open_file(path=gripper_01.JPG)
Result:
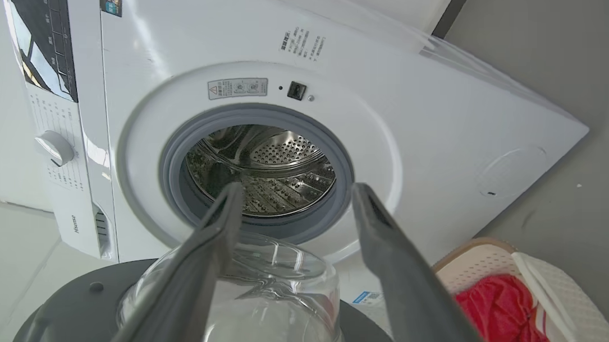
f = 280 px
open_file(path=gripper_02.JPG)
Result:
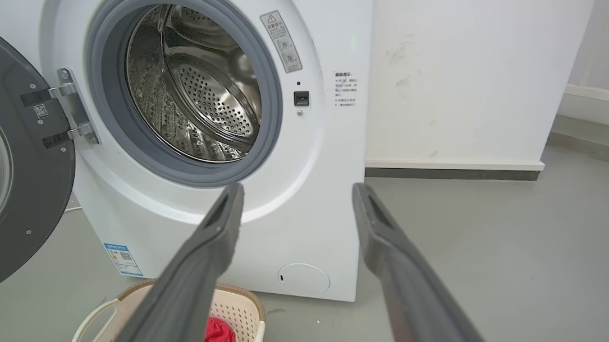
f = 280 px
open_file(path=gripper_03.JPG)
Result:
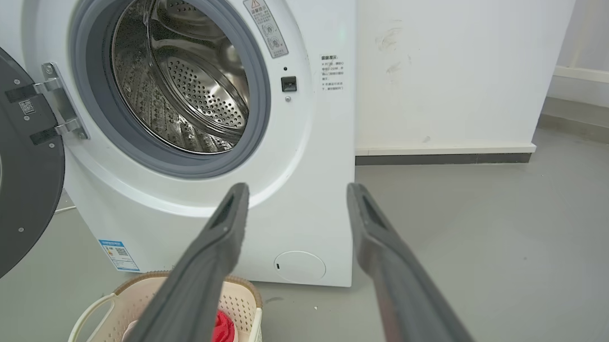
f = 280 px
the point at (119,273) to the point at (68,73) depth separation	290 mm.
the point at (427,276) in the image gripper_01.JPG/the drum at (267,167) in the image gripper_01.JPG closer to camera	The point at (427,276) in the image gripper_01.JPG.
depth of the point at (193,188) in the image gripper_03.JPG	541 mm.
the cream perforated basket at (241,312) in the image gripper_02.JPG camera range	531 mm.
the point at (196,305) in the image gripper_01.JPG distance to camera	67 mm.
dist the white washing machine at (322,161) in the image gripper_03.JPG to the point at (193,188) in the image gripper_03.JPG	268 mm.
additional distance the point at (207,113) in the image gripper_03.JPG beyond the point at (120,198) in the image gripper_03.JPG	308 mm.
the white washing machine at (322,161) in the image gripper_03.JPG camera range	460 mm.
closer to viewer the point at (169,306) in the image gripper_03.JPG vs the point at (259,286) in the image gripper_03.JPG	The point at (169,306) in the image gripper_03.JPG.
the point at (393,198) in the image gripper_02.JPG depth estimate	992 mm.
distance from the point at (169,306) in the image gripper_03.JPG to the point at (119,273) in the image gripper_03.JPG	869 mm.
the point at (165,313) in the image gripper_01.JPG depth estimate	60 mm.
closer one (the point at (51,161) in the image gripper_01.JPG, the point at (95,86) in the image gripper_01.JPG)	The point at (95,86) in the image gripper_01.JPG.
